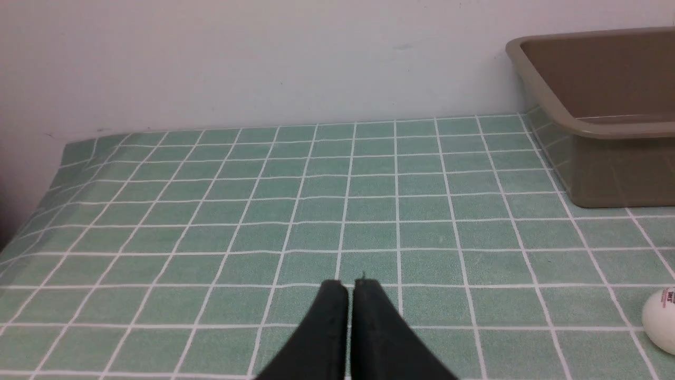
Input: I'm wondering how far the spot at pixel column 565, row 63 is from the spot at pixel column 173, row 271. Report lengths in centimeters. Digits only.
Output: 43.3
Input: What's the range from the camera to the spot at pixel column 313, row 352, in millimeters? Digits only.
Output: 81
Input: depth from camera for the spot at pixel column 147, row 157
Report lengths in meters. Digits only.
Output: 0.553
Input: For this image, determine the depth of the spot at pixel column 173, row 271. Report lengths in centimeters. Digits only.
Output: 38.4
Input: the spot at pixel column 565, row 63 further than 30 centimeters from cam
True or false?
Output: True.
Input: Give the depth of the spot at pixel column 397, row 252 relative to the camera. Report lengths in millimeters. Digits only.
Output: 381
